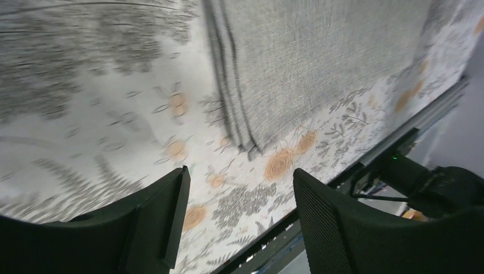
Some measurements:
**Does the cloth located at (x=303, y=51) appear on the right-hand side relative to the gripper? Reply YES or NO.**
YES

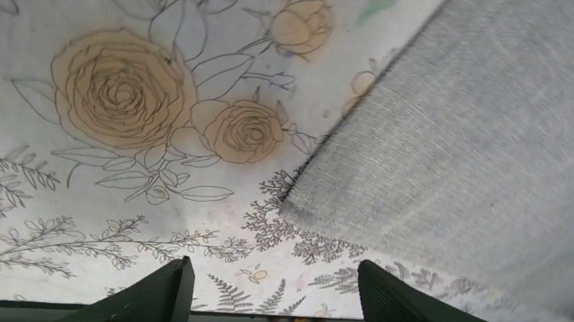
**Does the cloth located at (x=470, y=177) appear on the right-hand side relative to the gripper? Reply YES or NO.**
YES

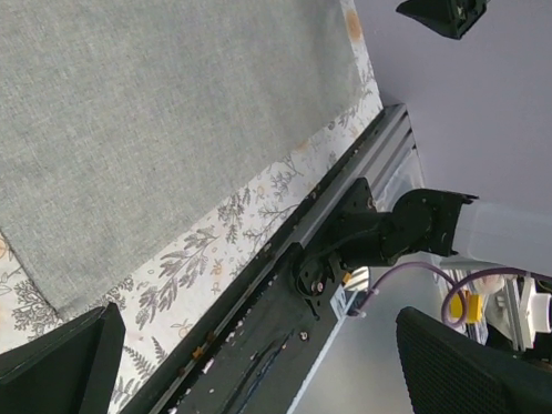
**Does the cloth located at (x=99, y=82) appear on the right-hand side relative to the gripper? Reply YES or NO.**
NO

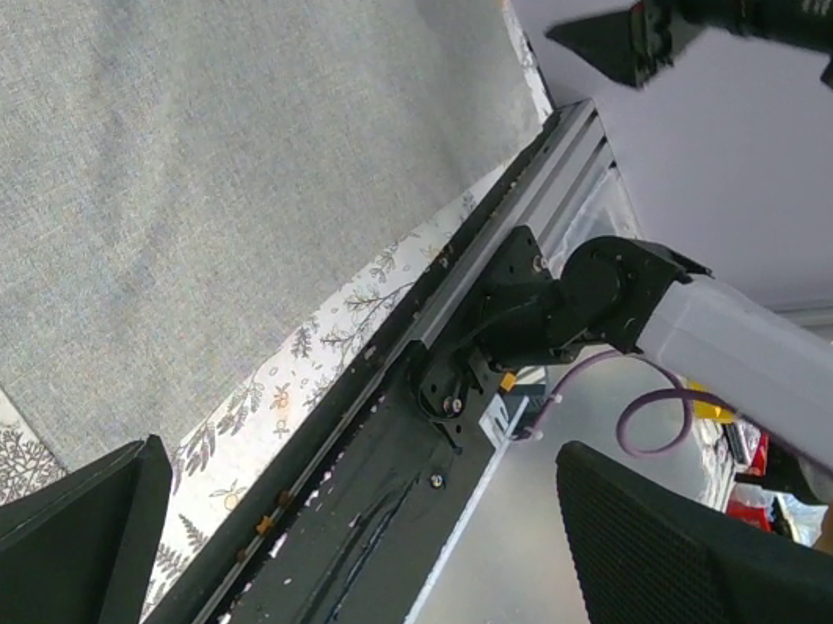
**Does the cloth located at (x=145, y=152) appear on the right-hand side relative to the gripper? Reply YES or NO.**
NO

